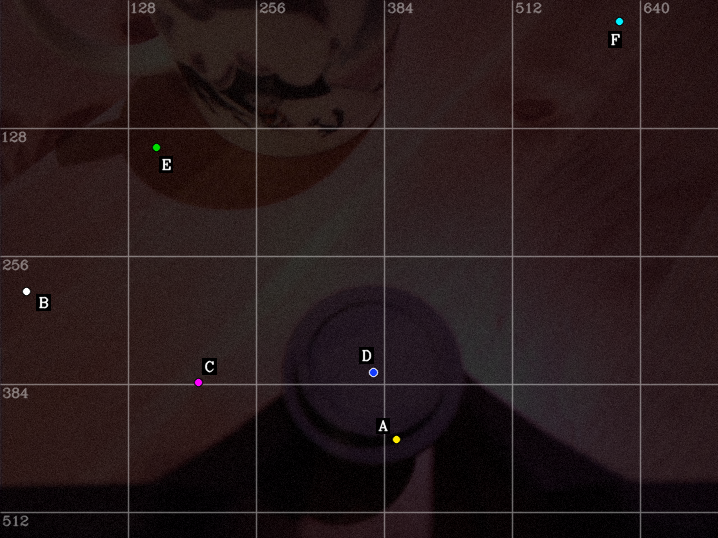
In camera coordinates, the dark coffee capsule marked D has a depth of 9.6cm.
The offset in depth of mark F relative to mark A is 11.1cm.
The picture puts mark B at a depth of 15.0cm.
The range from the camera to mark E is 17.6cm.
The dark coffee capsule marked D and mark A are 1.3cm apart.
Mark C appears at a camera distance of 13.8cm.
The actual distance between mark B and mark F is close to 23.5cm.
